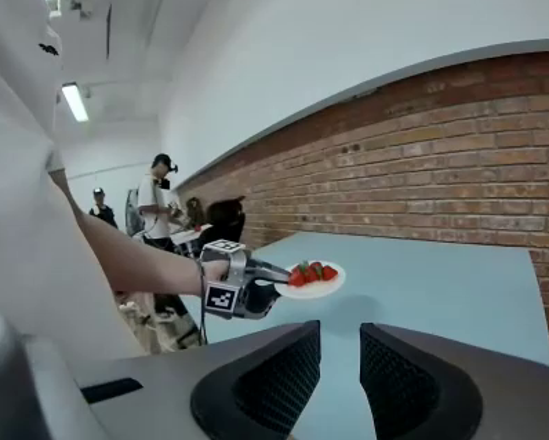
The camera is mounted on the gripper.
Prompt: Along the viewing direction, how far away is the plate at (313, 291)? No need to be exact. Say it as you would aloud.
Response: forty-one centimetres

Prompt: depth of the spot at pixel (211, 162)
No need to be exact. Say it as you would aloud.
Response: two hundred four centimetres

Prompt: quick check: the spot at pixel (349, 66) or the spot at pixel (324, 320) closer to cam?
Response: the spot at pixel (324, 320)

Prompt: How far is the plate at (313, 291) located from the spot at pixel (385, 207)? No need to be exact. Say it as you would aloud.
Response: sixty-two centimetres

